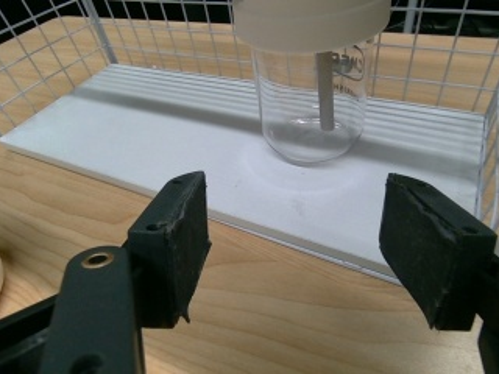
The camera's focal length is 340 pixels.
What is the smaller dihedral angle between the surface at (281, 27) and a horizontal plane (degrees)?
90
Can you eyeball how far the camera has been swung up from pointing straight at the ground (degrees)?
45
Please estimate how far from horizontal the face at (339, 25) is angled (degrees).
89
